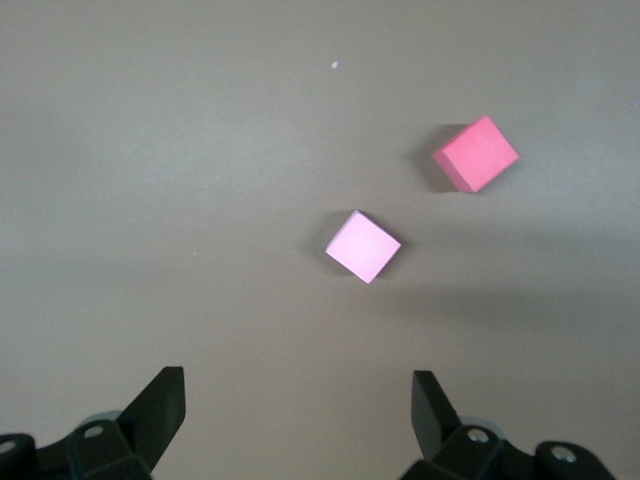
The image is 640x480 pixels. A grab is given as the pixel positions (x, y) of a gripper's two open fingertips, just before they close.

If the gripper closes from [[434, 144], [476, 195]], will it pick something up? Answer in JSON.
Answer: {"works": true}

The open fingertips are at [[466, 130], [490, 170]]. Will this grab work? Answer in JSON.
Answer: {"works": false, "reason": "too_narrow"}

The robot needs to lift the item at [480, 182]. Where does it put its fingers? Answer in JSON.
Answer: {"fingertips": [[473, 194], [477, 116]]}

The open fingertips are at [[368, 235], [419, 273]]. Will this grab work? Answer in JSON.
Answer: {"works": false, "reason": "finger_hits_object"}

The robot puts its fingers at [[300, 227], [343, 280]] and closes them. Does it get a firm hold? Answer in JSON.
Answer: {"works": false, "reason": "slips"}

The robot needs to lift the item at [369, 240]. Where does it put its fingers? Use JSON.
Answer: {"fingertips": [[335, 223], [389, 265]]}

